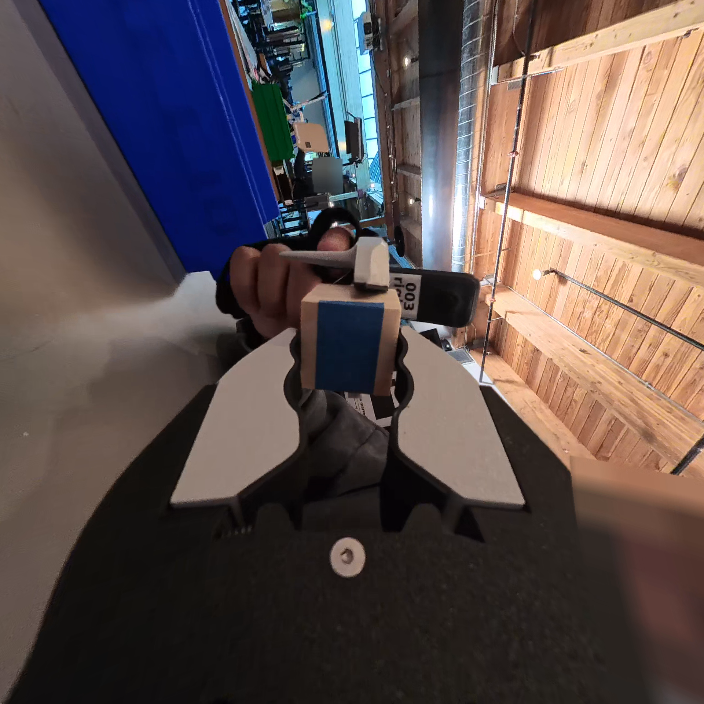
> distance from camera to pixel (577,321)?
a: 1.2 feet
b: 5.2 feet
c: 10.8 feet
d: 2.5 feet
c
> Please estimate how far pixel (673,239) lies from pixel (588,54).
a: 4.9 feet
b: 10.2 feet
a
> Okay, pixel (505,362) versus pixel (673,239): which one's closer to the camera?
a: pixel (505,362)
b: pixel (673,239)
b
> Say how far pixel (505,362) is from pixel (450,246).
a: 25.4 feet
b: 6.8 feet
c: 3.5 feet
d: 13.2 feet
b
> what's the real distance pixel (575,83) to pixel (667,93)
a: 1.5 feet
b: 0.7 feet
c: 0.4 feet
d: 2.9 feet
d
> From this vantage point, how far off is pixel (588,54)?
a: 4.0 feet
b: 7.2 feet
b
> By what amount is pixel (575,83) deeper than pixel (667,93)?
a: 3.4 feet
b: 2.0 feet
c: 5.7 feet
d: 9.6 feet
b
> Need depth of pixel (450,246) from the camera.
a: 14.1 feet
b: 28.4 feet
a
